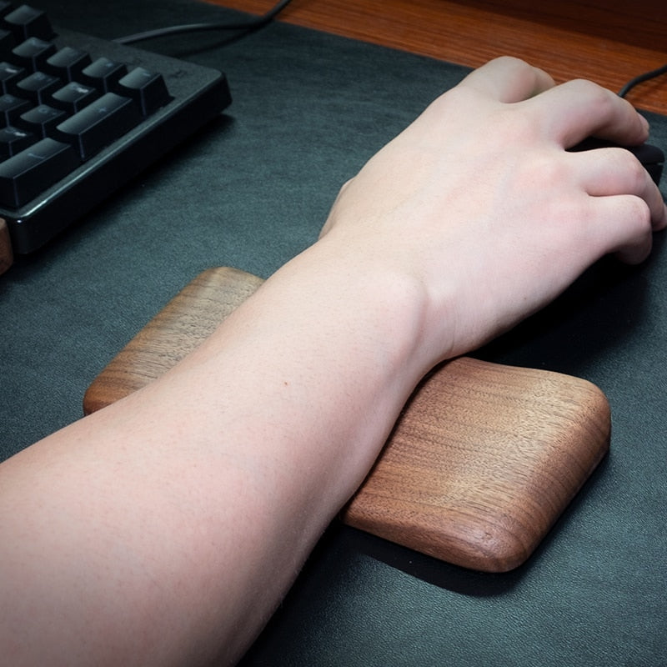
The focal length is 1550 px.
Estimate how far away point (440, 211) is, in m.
0.503
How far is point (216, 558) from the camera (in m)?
0.402
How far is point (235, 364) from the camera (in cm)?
44.2
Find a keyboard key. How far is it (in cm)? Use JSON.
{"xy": [98, 124], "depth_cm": 56.6}
